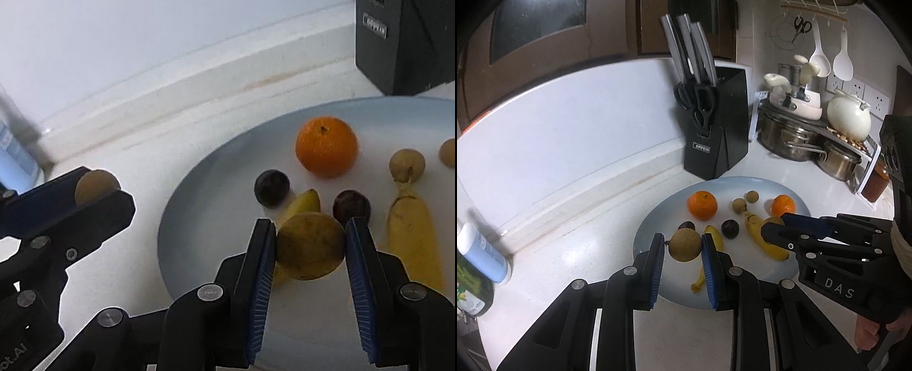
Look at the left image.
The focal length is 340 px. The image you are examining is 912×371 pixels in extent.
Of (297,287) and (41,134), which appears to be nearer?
(297,287)

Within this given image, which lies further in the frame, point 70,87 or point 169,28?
point 70,87

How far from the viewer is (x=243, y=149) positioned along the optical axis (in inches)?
11.57

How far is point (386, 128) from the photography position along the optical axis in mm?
254

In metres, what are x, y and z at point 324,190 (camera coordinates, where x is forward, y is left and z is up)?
(0.252, -0.073, -0.005)

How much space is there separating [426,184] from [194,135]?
0.792 feet

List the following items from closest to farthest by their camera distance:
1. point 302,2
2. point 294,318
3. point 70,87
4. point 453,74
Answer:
point 294,318
point 453,74
point 302,2
point 70,87

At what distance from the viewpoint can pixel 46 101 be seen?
1.326 ft

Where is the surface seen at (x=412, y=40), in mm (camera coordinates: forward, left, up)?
(232, -151, 119)

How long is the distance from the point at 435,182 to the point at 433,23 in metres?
0.136

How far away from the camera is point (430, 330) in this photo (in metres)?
0.061

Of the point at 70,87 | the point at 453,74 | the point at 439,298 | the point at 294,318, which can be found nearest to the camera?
the point at 439,298

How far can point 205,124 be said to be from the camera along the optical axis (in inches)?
14.78

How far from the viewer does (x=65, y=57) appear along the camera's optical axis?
359 millimetres

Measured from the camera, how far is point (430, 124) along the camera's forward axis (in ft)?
0.766

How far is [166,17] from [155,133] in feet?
0.445

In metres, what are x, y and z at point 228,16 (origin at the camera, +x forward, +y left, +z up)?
(0.331, 0.005, 0.178)

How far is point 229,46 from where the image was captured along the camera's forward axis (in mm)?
356

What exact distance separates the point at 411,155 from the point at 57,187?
8.68 inches

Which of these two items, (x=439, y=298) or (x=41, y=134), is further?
(x=41, y=134)

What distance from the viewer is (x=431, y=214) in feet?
0.662

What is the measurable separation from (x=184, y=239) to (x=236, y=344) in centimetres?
19.4

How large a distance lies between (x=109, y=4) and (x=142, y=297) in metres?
0.288
